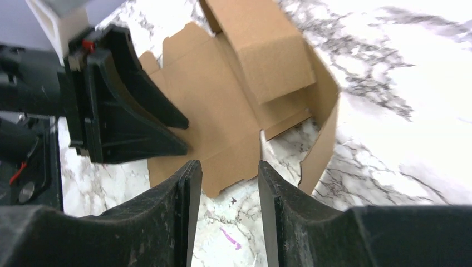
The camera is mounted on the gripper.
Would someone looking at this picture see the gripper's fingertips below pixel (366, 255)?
no
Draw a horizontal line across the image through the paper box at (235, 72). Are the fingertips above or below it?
below
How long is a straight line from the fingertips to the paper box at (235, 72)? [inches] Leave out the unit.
7.0
